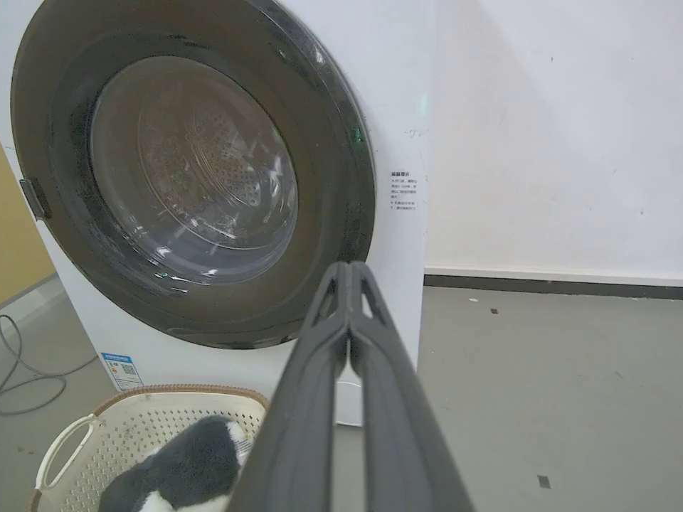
Estimate how far from the lens the spot at pixel [578, 406] is. I need it in m. Tell me briefly. Answer: Maybe 0.67 m.
Is the door at [344, 178] nearer to the camera than the spot at pixel [229, 289], or the other way round? Tell me briefly. Answer: Closer: the door at [344, 178]
Camera-to-spot at pixel [180, 402] range (m)? Tell me briefly. Answer: Roughly 0.58 m from the viewpoint.
Guess how far the spot at pixel [65, 425] is from the lens. I need it in m. Tell me briefly. Answer: 0.70 m or so.
How much greater is the camera distance to the spot at pixel [652, 335] than to the spot at pixel [181, 40] (m)? Tell me briefly. Answer: 0.47 m behind.
Find the depth of the spot at pixel [64, 339]. I need it in m. Tell me briefly. Answer: Roughly 0.95 m from the viewpoint.
